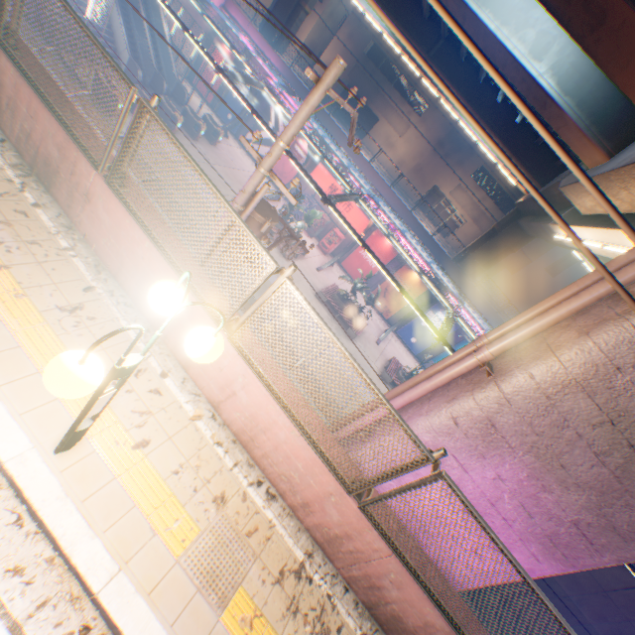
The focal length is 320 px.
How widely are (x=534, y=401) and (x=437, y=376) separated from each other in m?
1.31

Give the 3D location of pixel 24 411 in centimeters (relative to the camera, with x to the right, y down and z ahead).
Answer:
(-281, 90, 305)

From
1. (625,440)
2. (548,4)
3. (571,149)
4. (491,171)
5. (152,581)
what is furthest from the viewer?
(491,171)

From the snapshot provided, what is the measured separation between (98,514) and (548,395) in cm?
523

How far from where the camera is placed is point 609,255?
11.2m

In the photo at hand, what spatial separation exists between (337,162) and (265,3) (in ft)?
66.8

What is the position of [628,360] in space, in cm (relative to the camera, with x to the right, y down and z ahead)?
(358, 50, 366)

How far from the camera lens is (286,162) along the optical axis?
26969 millimetres

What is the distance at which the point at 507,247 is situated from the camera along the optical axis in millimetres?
30125

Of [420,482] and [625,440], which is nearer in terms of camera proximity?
[420,482]

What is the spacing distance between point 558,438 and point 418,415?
1840mm

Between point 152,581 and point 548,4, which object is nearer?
point 152,581

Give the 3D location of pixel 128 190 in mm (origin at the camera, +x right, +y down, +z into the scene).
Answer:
(-2544, -1703, 4273)

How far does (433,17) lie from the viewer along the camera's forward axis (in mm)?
19516

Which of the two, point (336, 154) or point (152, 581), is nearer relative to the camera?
point (152, 581)

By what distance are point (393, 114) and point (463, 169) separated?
1163 cm

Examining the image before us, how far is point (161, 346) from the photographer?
14.5 ft

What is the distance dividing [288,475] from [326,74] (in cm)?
559

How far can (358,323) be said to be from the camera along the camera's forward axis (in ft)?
72.9

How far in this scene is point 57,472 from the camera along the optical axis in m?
2.95

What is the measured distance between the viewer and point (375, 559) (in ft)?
12.8

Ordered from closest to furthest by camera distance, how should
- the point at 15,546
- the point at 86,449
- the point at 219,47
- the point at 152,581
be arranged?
the point at 15,546 < the point at 152,581 < the point at 86,449 < the point at 219,47

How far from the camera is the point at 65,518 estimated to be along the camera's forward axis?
2.81 metres
